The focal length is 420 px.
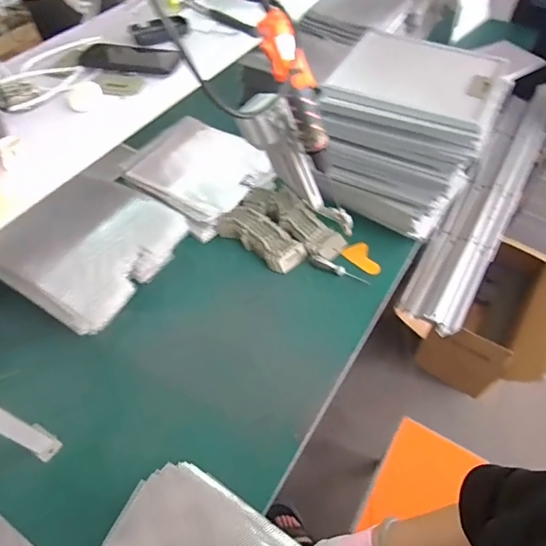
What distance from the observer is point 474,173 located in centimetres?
142.0

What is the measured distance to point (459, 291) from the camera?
116.1cm

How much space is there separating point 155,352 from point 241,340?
0.724 feet

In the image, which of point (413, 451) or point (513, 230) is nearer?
point (413, 451)

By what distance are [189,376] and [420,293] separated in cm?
66.7

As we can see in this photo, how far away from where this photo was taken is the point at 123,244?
847mm

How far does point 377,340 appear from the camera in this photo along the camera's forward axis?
54.40 inches

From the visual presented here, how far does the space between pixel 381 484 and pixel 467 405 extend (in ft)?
1.783

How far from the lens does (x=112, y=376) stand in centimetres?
102.2

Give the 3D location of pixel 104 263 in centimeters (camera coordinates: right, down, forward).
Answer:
(-32.6, -1.8, 82.9)

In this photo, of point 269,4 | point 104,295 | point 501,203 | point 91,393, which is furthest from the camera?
point 501,203

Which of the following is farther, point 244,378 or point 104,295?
point 244,378

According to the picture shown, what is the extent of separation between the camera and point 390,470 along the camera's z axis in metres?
0.986

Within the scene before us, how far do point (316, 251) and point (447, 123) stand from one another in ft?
1.325

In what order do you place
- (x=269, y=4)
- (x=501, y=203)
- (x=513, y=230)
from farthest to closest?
(x=513, y=230)
(x=501, y=203)
(x=269, y=4)

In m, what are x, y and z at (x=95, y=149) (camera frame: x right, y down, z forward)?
(-0.271, -0.189, 0.655)

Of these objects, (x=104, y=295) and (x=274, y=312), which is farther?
(x=274, y=312)

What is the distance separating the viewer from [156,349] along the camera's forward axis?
107.5 centimetres

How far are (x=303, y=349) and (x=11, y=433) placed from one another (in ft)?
2.152

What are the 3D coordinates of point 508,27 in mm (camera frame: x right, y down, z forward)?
(1010, -1053, 1749)

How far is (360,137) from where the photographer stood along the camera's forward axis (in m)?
0.926

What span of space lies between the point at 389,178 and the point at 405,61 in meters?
0.270

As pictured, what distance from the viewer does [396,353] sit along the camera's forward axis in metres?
1.375
